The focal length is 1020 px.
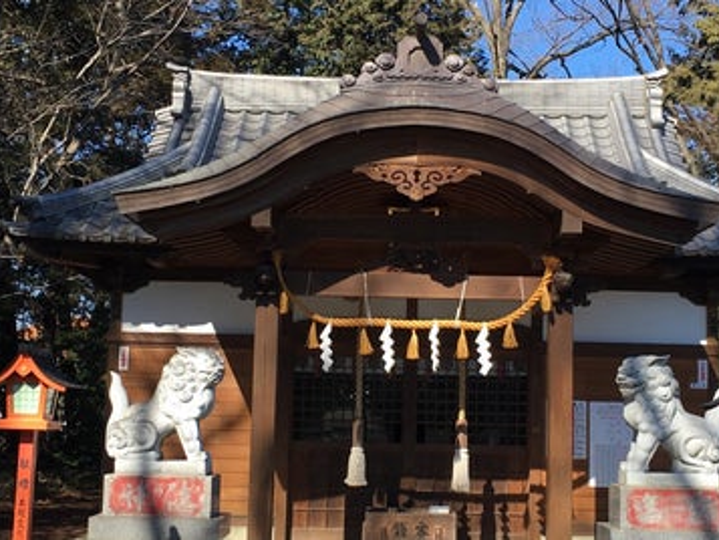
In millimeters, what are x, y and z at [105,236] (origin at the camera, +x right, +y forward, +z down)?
(-2344, 9439, -307)

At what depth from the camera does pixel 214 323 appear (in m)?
10.2

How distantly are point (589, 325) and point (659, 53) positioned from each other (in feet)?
71.5

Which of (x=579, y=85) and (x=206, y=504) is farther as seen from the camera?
(x=579, y=85)

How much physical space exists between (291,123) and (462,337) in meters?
2.32

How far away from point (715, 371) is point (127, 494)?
230 inches

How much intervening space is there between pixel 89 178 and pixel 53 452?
23.0ft

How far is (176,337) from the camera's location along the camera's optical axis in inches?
403

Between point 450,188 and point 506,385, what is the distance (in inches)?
106

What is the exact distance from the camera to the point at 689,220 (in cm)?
790

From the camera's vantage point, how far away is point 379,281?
344 inches

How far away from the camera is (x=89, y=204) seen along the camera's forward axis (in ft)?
33.2

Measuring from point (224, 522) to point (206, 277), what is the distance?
95.7 inches

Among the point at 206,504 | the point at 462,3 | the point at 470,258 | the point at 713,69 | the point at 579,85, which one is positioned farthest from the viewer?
the point at 462,3

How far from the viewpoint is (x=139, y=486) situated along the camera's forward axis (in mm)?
8374

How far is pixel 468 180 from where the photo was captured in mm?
8242

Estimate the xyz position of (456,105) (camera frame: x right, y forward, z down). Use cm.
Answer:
(73, 768, -124)

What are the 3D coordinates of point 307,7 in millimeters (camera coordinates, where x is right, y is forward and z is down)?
(-1377, 26830, -6931)

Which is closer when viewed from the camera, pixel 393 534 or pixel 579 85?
pixel 393 534

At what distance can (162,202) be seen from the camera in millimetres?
7884

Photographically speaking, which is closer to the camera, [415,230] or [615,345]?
[415,230]

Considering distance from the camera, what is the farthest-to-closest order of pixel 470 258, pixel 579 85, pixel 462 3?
pixel 462 3
pixel 579 85
pixel 470 258

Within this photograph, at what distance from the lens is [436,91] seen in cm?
790
